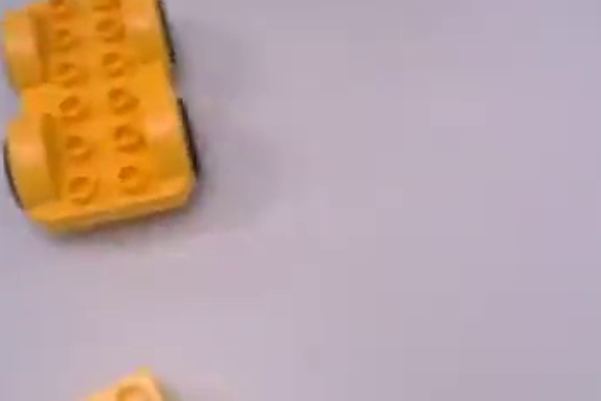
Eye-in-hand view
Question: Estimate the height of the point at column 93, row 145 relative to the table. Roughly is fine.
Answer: roughly 2 cm

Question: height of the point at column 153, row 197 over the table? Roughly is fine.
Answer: roughly 2 cm

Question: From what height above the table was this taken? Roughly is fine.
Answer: roughly 21 cm

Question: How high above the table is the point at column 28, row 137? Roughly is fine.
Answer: roughly 3 cm

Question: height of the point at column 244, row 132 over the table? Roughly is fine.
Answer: roughly 0 cm

